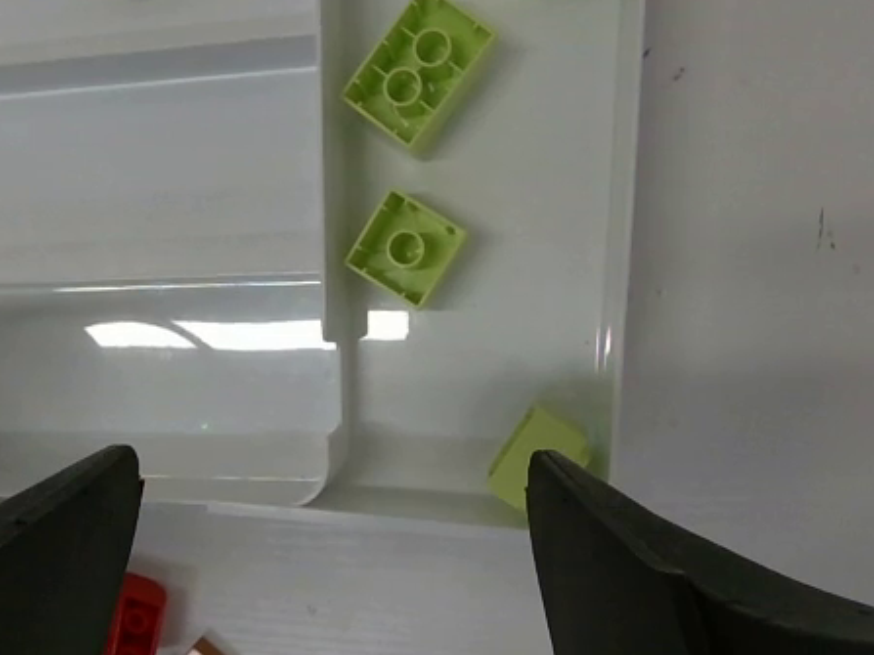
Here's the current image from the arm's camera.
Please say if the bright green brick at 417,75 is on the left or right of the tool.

right

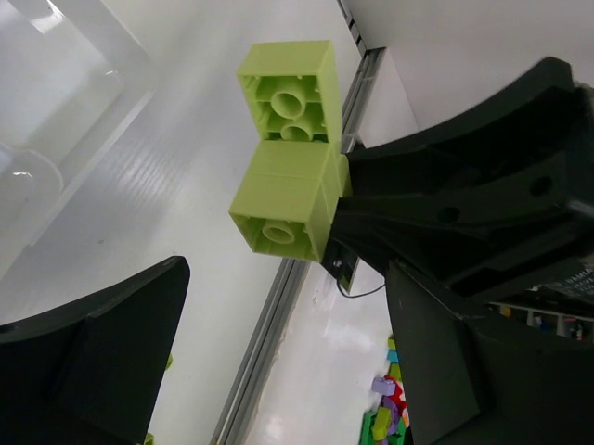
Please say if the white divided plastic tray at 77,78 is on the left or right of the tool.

left

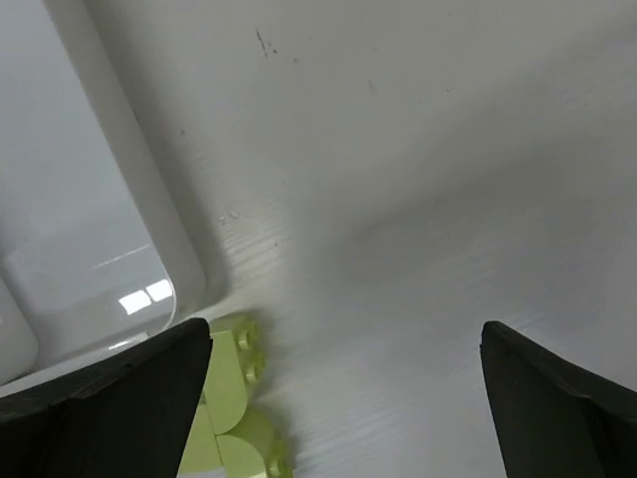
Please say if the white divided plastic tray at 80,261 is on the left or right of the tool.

left

